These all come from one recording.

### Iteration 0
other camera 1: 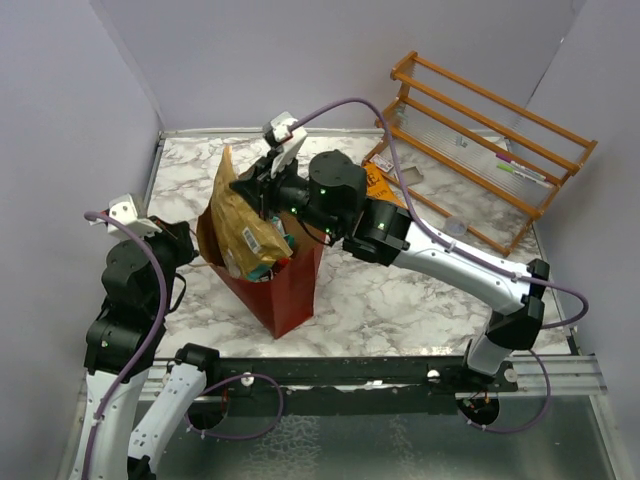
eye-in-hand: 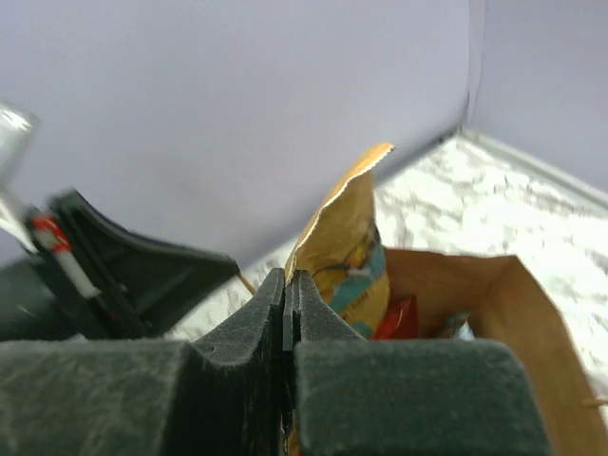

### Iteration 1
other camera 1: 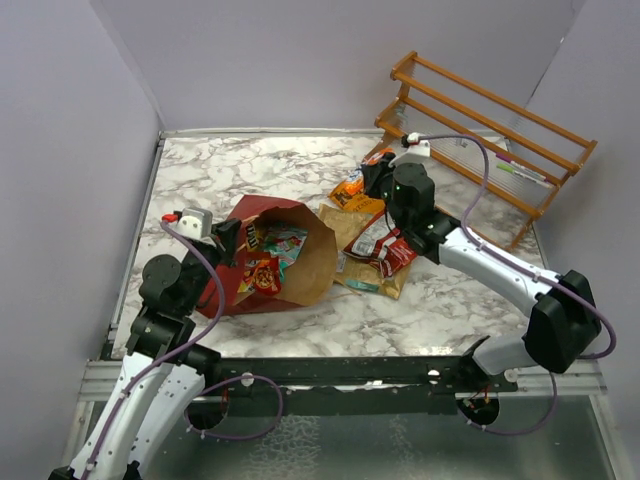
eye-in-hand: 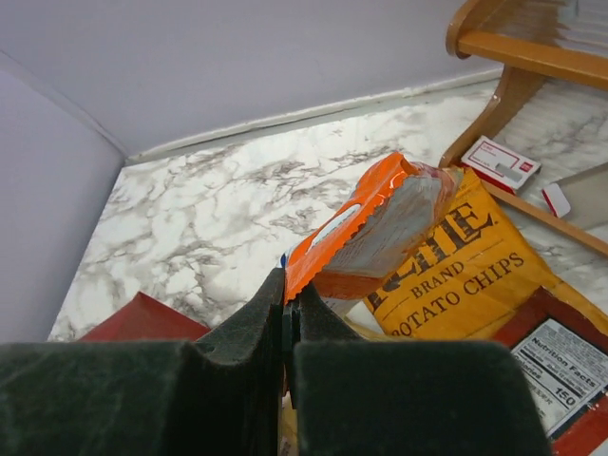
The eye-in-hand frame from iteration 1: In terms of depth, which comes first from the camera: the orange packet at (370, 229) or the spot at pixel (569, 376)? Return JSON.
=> {"estimate": "orange packet at (370, 229)"}
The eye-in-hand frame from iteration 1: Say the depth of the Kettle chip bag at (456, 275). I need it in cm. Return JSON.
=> {"estimate_cm": 33.5}
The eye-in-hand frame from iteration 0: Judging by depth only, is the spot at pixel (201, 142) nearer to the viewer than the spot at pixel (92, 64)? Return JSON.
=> {"estimate": false}
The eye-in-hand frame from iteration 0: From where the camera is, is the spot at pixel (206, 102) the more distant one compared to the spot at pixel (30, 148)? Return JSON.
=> {"estimate": true}
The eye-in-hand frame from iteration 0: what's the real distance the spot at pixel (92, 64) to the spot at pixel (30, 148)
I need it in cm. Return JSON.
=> {"estimate_cm": 11.9}
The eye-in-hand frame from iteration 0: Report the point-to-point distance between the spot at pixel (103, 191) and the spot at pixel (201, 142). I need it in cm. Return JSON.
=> {"estimate_cm": 14.6}
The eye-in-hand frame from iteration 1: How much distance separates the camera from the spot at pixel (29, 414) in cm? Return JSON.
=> {"estimate_cm": 3.0}
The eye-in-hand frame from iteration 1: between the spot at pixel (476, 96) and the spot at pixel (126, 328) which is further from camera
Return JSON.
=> {"estimate": "spot at pixel (476, 96)"}
